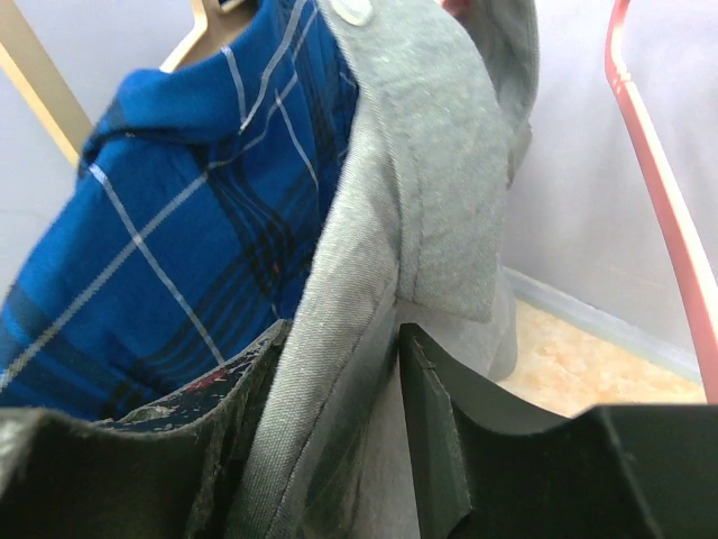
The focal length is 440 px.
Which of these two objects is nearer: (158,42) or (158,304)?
(158,304)

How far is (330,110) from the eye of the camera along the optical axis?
353mm

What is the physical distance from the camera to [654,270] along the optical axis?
55.5cm

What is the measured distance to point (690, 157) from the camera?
1.494ft

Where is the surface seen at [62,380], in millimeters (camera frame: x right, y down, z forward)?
(-109, 39, 160)

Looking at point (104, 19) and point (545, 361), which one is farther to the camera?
point (545, 361)

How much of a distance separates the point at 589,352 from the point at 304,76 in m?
0.538

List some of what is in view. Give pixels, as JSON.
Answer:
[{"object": "grey shirt", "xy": [415, 168]}]

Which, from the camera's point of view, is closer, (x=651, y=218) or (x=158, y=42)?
(x=158, y=42)

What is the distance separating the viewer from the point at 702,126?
1.421 feet

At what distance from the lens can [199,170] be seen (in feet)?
0.652

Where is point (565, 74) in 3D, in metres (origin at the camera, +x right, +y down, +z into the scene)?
(0.238, -0.228, 0.499)

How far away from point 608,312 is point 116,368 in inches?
25.81

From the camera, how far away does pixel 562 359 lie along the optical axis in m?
0.608

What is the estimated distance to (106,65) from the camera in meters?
0.423

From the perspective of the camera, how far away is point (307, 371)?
0.305 feet

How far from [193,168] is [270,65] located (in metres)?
0.067

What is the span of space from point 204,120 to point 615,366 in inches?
23.97
